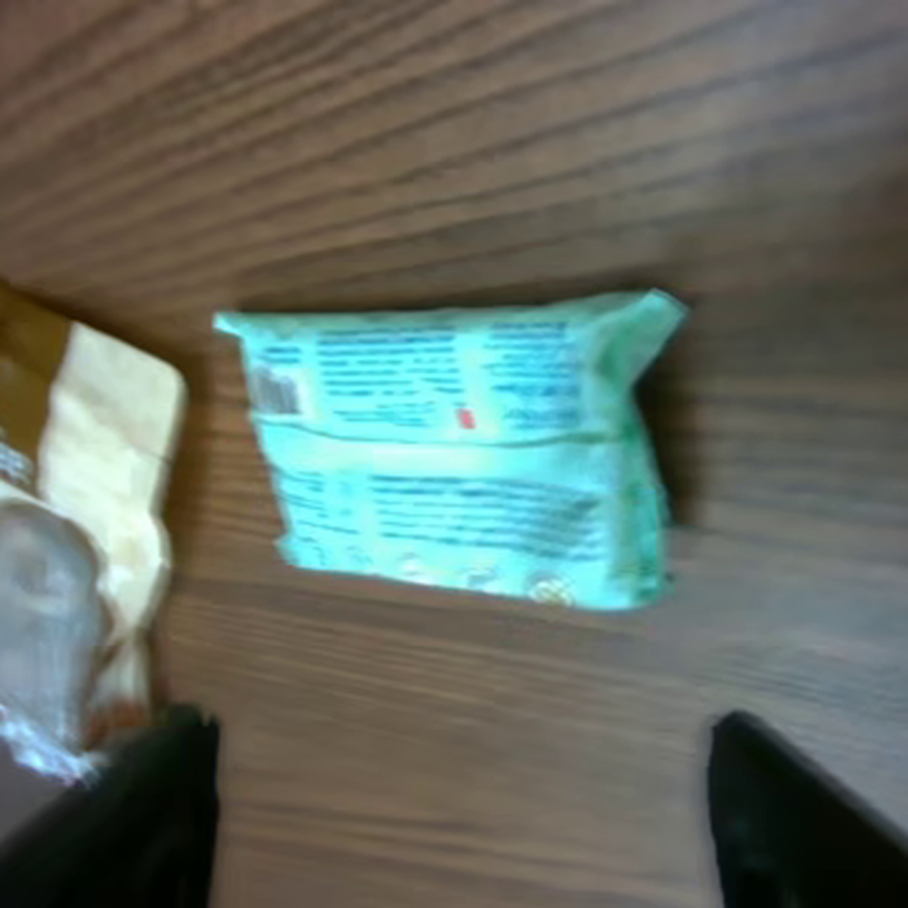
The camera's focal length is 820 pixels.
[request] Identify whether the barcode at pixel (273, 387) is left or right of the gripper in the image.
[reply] Left, as far as I can tell.
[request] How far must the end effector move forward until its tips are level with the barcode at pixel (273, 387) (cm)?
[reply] 12.9 centimeters along the approach axis.
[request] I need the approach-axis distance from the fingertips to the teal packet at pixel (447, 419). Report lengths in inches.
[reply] 4.0 inches more.
